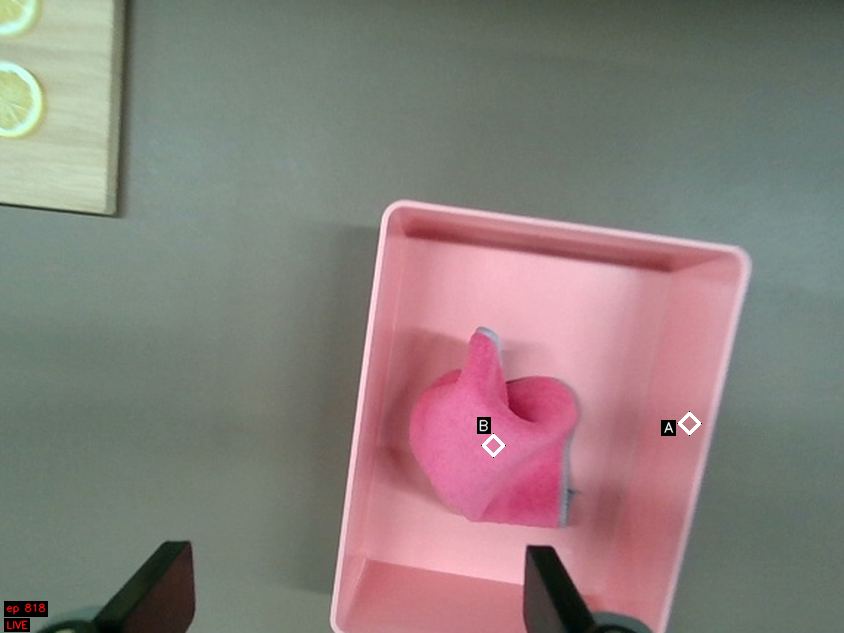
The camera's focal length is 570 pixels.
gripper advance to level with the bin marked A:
244 mm.
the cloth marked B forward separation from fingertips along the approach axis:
260 mm.
